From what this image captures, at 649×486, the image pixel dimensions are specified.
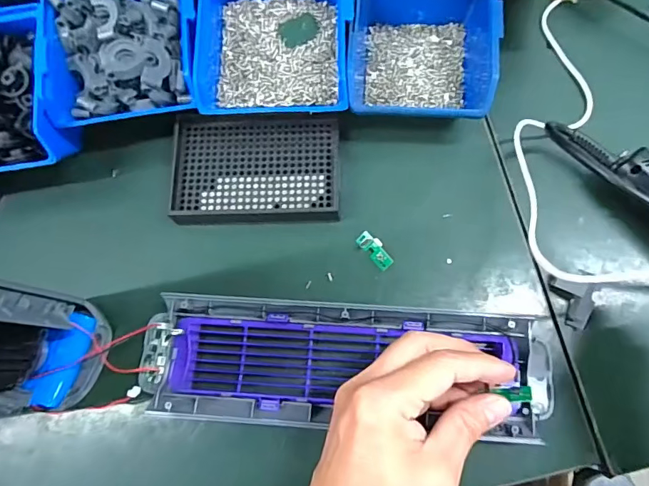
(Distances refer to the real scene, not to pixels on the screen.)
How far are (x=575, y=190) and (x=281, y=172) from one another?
0.246 m

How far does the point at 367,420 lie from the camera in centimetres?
23.0

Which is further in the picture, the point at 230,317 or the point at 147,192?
the point at 147,192

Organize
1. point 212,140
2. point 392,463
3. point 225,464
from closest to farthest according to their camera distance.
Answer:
point 392,463, point 225,464, point 212,140

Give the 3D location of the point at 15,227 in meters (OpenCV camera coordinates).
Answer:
(-0.272, -0.014, 0.417)

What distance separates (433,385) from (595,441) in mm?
166

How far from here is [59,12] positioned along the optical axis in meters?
0.379

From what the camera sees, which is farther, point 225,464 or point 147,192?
point 147,192

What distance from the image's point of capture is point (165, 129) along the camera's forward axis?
15.38 inches

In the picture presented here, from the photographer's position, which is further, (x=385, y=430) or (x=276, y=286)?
(x=276, y=286)

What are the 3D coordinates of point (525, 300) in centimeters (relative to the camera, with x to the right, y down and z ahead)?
(15.5, 4.4, 34.3)

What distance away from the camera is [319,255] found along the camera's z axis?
36.8cm

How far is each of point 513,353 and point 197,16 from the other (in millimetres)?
350

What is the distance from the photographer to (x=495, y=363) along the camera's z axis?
0.254 meters

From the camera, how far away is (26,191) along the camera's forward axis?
41.4 centimetres

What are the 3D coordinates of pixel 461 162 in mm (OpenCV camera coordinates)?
(117, -68, 381)

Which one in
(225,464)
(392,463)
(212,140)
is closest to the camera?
(392,463)

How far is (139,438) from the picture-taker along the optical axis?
34.5cm

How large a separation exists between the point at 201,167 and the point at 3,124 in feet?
0.516

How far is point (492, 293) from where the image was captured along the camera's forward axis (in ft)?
1.135

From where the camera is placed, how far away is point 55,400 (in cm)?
34.6

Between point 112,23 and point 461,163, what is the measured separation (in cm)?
31.6

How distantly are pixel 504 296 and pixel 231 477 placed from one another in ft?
0.798
